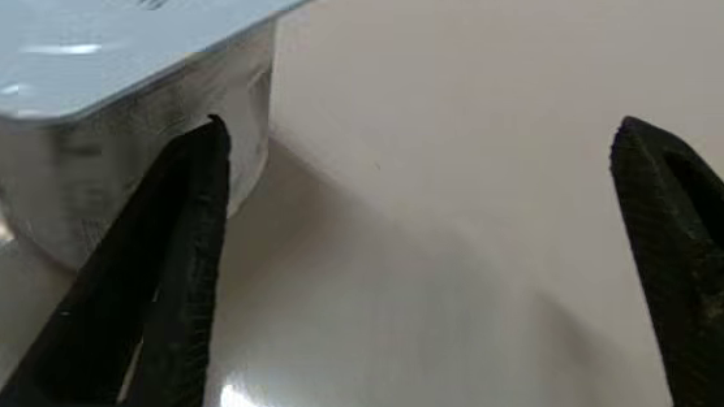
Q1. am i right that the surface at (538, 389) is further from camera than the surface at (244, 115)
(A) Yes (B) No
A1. A

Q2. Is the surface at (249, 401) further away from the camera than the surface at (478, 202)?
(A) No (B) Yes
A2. A

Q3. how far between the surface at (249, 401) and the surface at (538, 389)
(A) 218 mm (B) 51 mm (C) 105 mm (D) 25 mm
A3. B

